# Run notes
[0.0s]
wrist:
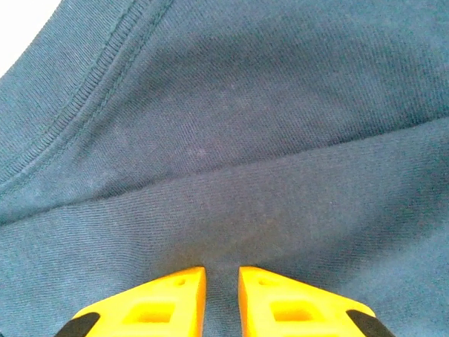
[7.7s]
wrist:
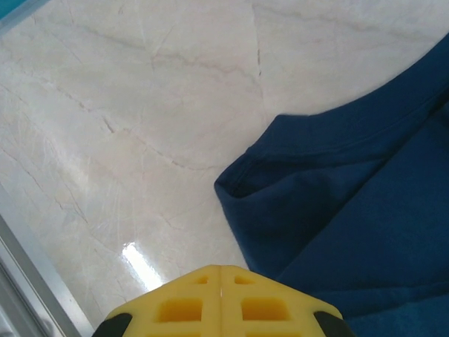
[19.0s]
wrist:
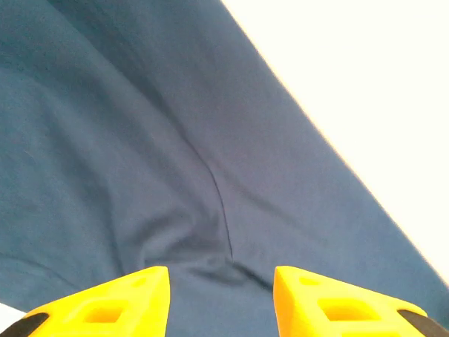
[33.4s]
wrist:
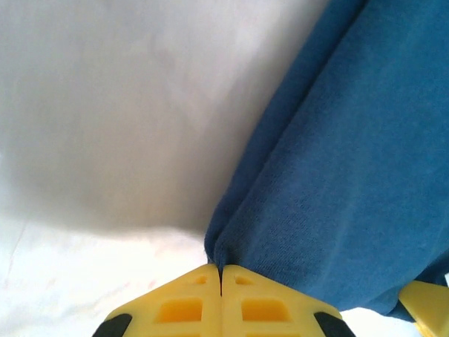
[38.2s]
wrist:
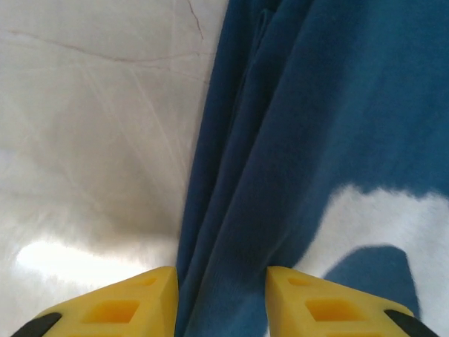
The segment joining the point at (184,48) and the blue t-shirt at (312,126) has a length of 4.4 centimetres.
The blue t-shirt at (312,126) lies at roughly 8.3 centimetres from the camera.
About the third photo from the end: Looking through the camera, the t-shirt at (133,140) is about 17.6 centimetres away.
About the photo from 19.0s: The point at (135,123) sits 17.4 centimetres from the camera.
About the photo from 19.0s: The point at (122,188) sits 17.9 centimetres from the camera.
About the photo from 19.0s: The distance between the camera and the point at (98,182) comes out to 17.4 centimetres.
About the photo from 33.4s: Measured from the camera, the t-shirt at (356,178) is 11.6 centimetres away.
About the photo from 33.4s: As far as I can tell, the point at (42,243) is 8.4 centimetres from the camera.
